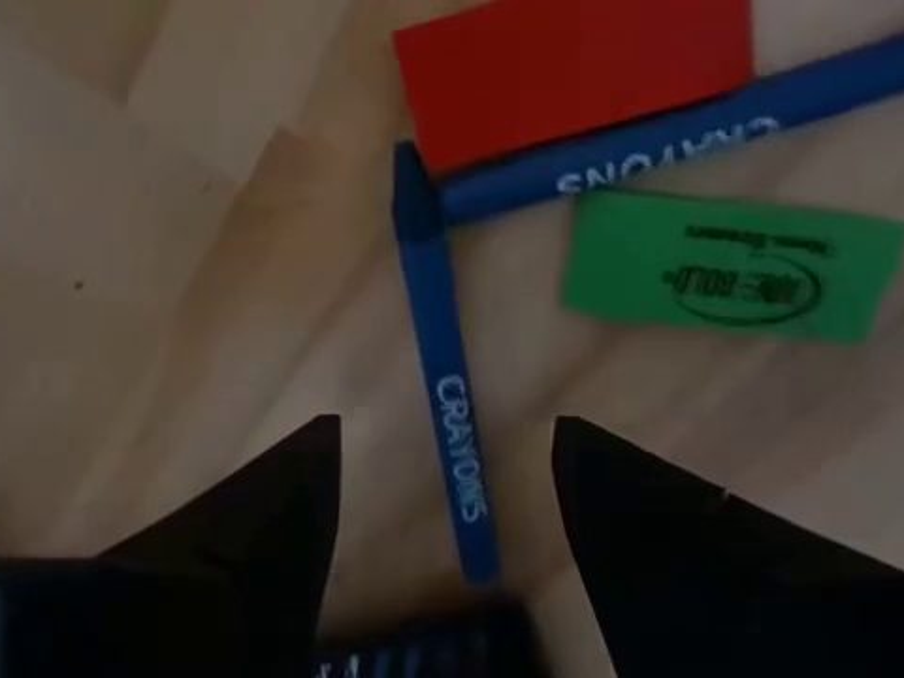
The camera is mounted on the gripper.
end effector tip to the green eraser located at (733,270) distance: 0.05 meters
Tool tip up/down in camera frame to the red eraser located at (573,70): up
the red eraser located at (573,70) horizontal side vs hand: right
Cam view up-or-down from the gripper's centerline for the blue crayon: up
